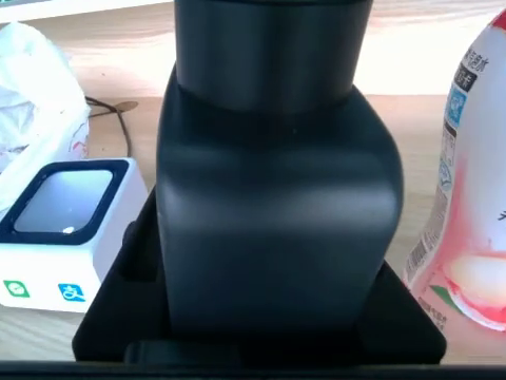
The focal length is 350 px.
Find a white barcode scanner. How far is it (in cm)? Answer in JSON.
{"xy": [47, 252], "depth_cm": 24.2}
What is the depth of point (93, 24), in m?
0.579
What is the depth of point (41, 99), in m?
0.395
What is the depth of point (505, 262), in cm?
15.6
